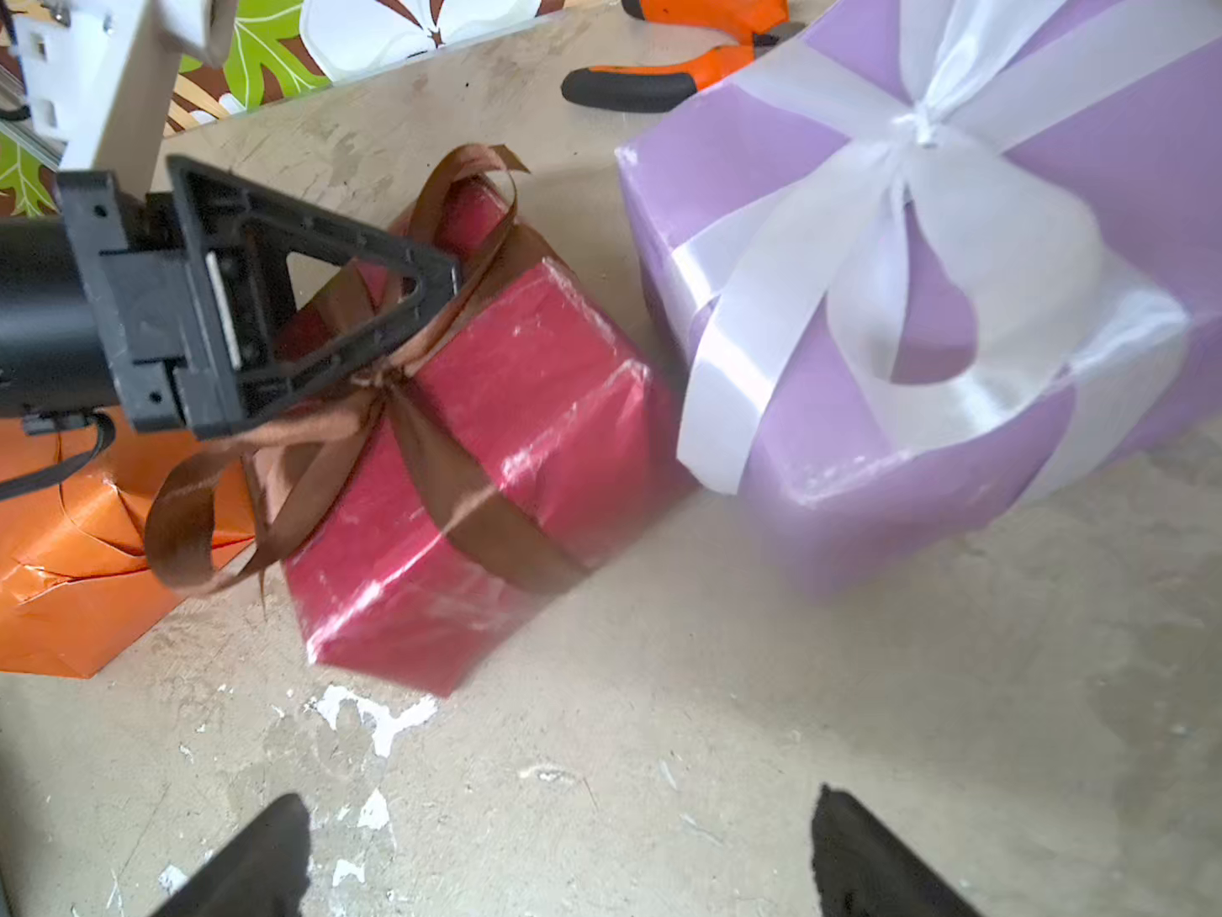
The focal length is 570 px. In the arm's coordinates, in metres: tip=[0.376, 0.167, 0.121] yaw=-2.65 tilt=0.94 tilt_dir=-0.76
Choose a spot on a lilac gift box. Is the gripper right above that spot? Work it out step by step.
Lilac gift box: pixel (1214, 162)
Going straight down, the gripper lands at: (689, 798)
Error right in the picture: about 0.133 m
Error up in the picture: about 0.115 m
Picture right, in the arm's axes = (cos(yaw), sin(yaw)) = (cos(-2.65), sin(-2.65)) = (-0.882, -0.472)
Picture up, in the arm's axes = (-sin(yaw), cos(yaw)) = (0.472, -0.882)
Move = error right * picture right + error up * picture up = 0.133 * (-0.882, -0.472) + 0.115 * (0.472, -0.882) = (-0.063, -0.164) m
New position = tip + move = (0.376, 0.167) + (-0.063, -0.164) = (0.313, 0.003) m
Distance to move = sqrt((-0.063)^2 + (-0.164)^2) = 0.176 m
Lined up (within 0.02 m)? 0.176 >= 0.02, so no
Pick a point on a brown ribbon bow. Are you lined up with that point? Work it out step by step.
Brown ribbon bow: pixel (306, 450)
Going straight down, the gripper lands at: (689, 798)
Error right in the picture: about -0.104 m
Error up in the picture: about 0.100 m
Picture right, in the arm's axes = (cos(yaw), sin(yaw)) = (cos(-2.65), sin(-2.65)) = (-0.882, -0.472)
Picture up, in the arm's axes = (-sin(yaw), cos(yaw)) = (0.472, -0.882)
Move = error right * picture right + error up * picture up = -0.104 * (-0.882, -0.472) + 0.100 * (0.472, -0.882) = (0.139, -0.039) m
New position = tip + move = (0.376, 0.167) + (0.139, -0.039) = (0.515, 0.128) m
Distance to move = sqrt(0.139^2 + (-0.039)^2) = 0.144 m
Lined up (within 0.02 m)? 0.144 >= 0.02, so no
